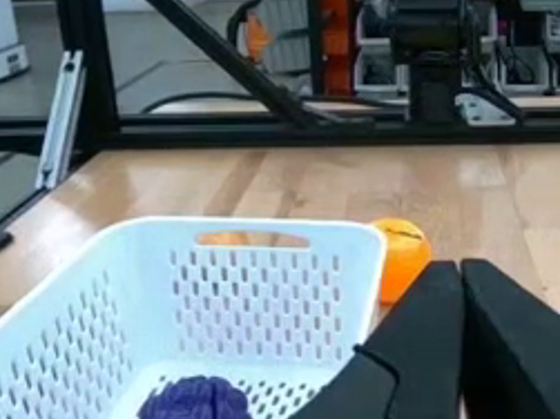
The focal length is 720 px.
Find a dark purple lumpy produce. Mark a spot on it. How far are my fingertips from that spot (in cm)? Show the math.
Where the fingertips would meet: at (452, 287), depth ≈ 10.9 cm
Dark purple lumpy produce: at (195, 408), depth ≈ 29.4 cm
Ahead = object depth - fingertip depth = 29.4 - 10.9 = 18.5 cm
Right of the fingertips ≈ -8.8 cm
Down from the fingertips ≈ 8.2 cm
Distance = √(ahead² + right² + down²) = √(18.5² + (-8.8)² + 8.2²) = 22.1 cm
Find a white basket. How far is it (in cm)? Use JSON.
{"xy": [166, 308], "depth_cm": 38.8}
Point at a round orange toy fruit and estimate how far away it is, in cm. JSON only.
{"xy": [409, 248], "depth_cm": 44.0}
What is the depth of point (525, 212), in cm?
57.8
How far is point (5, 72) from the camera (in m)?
3.651
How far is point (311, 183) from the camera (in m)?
0.650
